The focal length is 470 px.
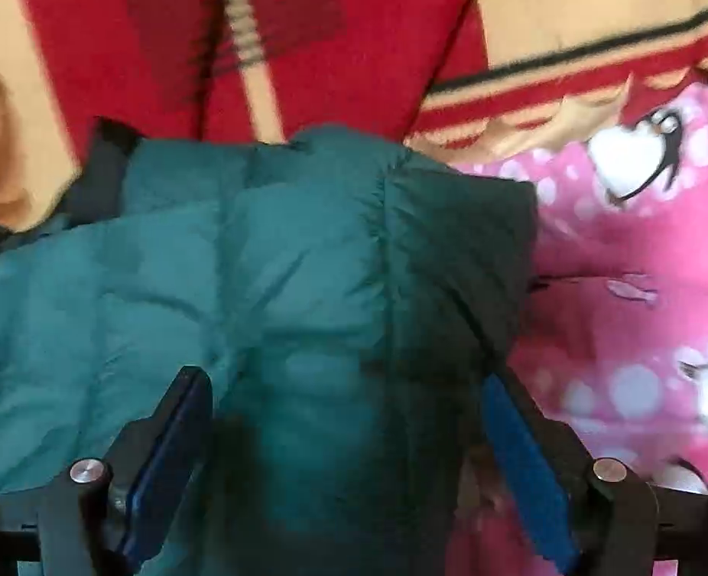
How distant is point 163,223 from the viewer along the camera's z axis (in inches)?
5.94

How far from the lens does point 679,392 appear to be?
0.437 feet

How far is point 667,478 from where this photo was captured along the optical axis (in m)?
0.133

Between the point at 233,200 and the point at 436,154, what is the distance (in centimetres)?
10.4

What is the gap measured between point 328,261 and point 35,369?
0.114 meters

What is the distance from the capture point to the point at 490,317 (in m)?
0.135

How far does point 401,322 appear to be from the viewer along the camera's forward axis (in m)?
0.124

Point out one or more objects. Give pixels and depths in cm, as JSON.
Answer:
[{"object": "jacket", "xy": [198, 293], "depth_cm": 13.8}]

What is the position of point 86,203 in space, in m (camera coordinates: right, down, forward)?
(-0.134, -0.041, 0.207)

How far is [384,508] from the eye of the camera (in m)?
0.108

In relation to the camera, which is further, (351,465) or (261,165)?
(261,165)

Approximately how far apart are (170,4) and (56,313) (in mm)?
156

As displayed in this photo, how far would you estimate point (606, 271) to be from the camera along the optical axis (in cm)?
17.7

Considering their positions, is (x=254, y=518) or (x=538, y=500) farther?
(x=254, y=518)

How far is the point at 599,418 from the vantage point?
14.1 cm

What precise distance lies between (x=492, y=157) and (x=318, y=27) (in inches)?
3.94

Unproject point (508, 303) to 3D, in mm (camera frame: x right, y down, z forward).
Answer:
(47, 5, 140)
